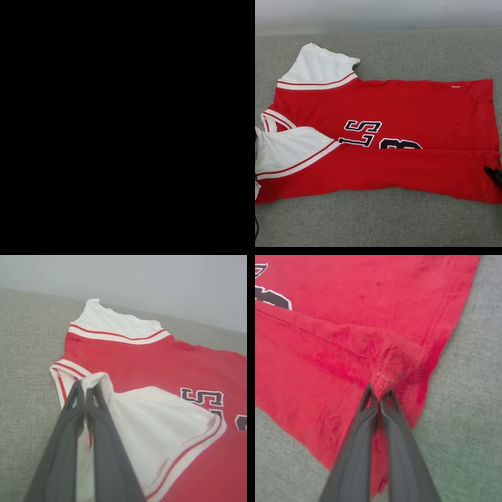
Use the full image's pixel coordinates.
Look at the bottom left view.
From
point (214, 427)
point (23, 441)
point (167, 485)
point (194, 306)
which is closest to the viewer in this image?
point (23, 441)

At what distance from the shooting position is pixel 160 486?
150 mm

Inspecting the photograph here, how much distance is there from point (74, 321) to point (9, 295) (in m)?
0.125

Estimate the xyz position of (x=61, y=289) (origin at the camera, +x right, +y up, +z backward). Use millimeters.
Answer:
(-175, 258, -449)

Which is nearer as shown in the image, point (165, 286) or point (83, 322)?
point (83, 322)

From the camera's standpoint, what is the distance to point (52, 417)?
5.99 inches

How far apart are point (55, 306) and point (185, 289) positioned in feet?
1.531

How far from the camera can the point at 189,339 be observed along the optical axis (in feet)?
1.152

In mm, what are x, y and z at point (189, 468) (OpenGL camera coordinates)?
(61, -84, -170)

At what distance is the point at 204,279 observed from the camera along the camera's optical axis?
55.9cm

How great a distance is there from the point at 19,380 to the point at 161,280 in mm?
518

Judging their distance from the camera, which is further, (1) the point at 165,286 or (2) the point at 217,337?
(1) the point at 165,286

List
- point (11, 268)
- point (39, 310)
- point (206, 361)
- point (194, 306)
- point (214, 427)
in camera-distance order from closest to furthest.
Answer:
point (214, 427) < point (39, 310) < point (206, 361) < point (11, 268) < point (194, 306)

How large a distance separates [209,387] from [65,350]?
0.216m

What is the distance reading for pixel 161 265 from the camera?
1.579 feet

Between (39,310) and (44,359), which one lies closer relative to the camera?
(44,359)

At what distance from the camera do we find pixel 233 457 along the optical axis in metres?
0.197

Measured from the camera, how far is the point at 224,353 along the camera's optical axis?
358mm

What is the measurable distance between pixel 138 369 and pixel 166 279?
0.416m

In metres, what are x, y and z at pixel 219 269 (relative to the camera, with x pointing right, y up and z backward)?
(0.294, 0.335, -0.544)

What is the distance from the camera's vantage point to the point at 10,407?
14.0 cm

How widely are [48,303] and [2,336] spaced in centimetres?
11.8

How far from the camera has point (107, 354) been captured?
23.4cm
